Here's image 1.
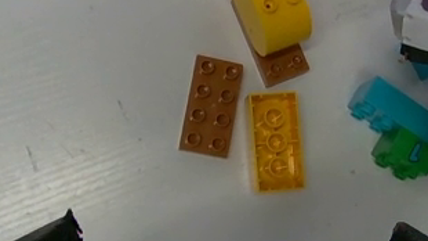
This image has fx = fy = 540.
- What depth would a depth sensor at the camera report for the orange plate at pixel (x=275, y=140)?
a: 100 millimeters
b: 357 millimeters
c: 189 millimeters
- b
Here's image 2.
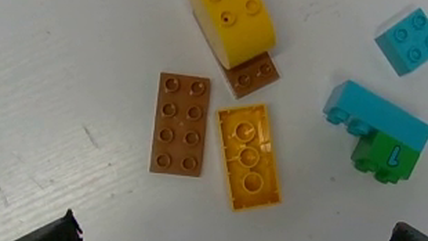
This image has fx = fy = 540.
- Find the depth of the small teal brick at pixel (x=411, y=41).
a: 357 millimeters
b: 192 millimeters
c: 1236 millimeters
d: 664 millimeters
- a
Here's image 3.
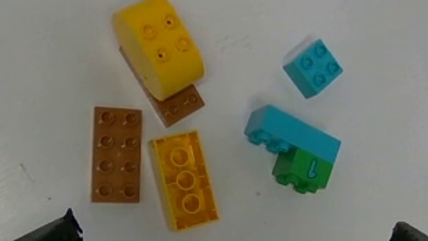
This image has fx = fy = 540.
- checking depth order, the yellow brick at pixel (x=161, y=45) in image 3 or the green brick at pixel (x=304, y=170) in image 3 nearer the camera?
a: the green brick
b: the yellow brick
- b
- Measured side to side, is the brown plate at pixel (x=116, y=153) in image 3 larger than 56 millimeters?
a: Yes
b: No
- b
